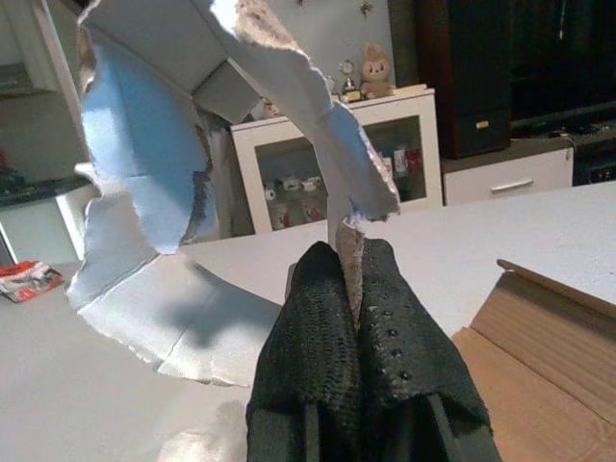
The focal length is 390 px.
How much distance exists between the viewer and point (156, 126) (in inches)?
3.85

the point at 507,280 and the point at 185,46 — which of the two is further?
the point at 507,280

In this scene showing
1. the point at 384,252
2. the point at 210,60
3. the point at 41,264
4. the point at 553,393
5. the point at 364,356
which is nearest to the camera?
the point at 364,356

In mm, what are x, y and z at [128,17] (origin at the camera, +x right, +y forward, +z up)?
(-41, 86, 47)

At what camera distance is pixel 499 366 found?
24.0 centimetres

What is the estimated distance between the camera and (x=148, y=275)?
10.8 cm

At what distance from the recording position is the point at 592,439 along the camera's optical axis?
0.184 meters

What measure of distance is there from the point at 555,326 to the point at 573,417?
5.2 centimetres

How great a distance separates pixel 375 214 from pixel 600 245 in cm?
44.5

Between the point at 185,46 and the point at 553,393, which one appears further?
the point at 553,393

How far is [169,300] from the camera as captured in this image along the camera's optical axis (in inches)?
4.41

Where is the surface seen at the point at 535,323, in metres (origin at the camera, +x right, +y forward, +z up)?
(0.139, 0.240, -0.058)

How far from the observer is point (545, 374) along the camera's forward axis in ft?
0.734

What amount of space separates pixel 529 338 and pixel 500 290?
0.041 metres

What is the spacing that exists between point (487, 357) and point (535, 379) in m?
0.030

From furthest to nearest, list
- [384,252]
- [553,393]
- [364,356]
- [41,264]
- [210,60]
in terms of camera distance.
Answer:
1. [41,264]
2. [553,393]
3. [210,60]
4. [384,252]
5. [364,356]

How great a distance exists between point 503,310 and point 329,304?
9.38 inches

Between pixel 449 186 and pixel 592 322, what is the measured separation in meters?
1.114

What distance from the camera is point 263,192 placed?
3.938 ft

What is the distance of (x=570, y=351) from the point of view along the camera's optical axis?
219 mm

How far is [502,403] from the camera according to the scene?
0.214 metres

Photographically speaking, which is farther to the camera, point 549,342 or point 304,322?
point 549,342

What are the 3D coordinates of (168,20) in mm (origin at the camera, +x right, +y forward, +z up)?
(-34, 91, 50)
